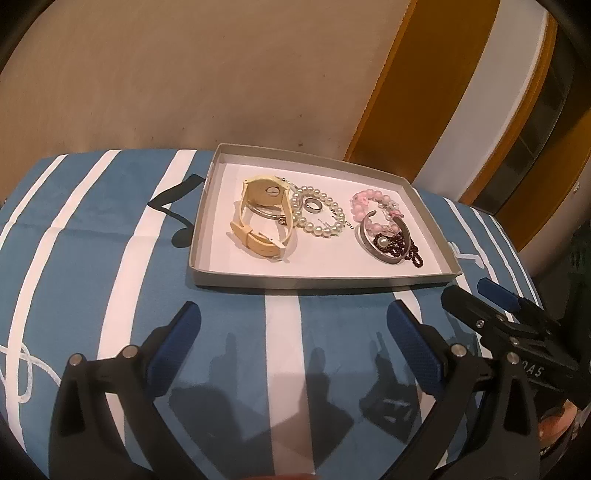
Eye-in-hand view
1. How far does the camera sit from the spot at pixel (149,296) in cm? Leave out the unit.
14.9
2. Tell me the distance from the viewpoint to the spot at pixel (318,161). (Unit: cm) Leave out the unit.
30.5
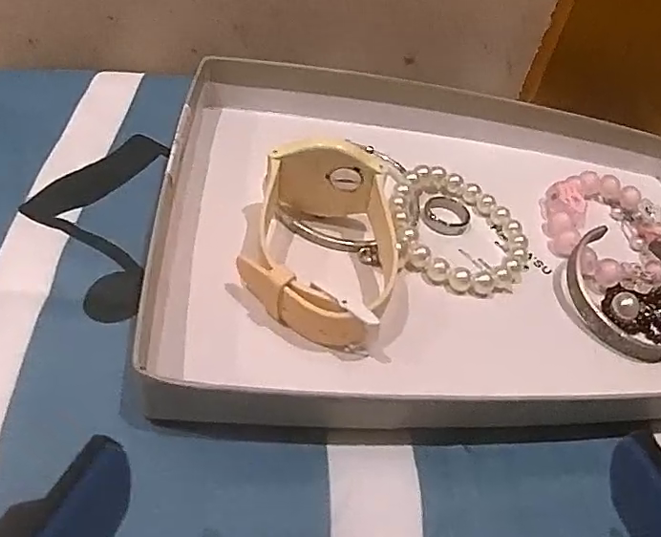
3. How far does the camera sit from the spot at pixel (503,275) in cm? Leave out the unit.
23.8
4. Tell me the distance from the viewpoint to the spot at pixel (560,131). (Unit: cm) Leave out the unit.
32.2
